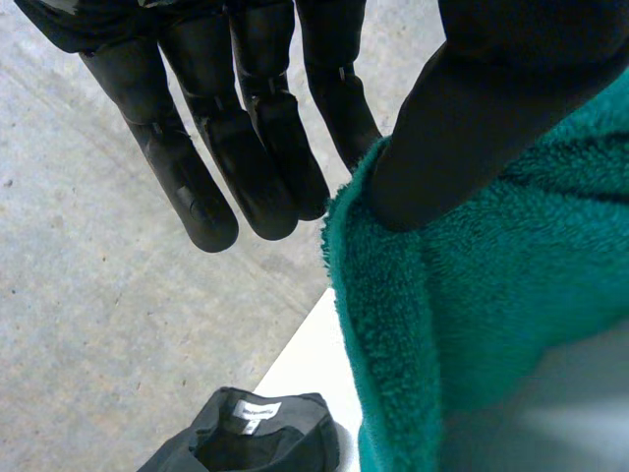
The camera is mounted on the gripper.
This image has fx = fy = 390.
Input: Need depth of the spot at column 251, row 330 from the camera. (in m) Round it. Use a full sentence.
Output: The scene depth at the spot at column 251, row 330 is 0.65 meters.
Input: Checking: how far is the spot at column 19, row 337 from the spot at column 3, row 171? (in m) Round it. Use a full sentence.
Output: The vector from the spot at column 19, row 337 to the spot at column 3, row 171 has a length of 0.24 meters.
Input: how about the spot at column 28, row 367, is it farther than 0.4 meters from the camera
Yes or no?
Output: Yes.
